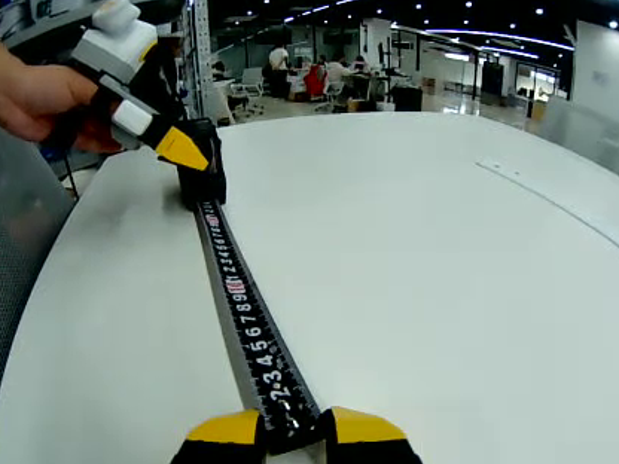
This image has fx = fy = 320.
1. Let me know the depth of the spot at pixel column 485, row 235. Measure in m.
About 0.254 m.
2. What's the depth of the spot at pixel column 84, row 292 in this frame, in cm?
Approximately 19.4 cm.
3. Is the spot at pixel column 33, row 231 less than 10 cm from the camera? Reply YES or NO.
NO.
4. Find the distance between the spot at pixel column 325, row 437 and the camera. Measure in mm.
The spot at pixel column 325, row 437 sits about 101 mm away.
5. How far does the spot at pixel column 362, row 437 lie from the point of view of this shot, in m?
Maybe 0.078 m.
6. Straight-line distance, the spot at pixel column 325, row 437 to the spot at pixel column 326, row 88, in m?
Straight line: 5.282 m.
